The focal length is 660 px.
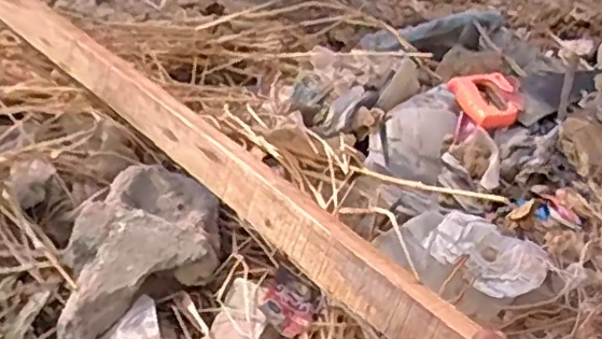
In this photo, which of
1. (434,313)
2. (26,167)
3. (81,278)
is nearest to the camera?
(434,313)

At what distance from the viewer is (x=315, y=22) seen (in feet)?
4.975

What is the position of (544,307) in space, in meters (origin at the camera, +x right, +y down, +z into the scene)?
(0.327, 0.184, 0.842)

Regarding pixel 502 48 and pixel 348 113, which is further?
pixel 502 48

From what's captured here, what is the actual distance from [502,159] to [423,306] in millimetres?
443

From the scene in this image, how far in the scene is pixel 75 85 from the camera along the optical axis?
1112mm

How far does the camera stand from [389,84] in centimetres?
114.5

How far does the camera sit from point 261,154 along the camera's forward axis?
1.089 metres

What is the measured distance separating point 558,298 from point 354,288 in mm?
328

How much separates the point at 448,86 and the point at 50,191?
0.630 m

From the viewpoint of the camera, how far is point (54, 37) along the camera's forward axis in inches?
44.78

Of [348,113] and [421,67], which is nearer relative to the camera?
[348,113]

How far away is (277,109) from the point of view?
1.139 metres

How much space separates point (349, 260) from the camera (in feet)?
2.271

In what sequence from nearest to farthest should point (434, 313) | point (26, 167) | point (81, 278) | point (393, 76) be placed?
point (434, 313)
point (81, 278)
point (26, 167)
point (393, 76)

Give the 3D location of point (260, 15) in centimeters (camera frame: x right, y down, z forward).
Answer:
(-7.6, -31.6, 145.6)

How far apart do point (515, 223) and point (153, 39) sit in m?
0.821

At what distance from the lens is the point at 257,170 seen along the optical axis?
0.812 m

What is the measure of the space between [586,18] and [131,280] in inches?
53.22

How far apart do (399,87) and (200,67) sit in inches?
17.65

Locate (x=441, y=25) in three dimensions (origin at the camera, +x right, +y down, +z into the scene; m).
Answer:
(0.280, -0.281, 1.316)

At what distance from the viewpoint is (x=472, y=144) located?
1.018 meters
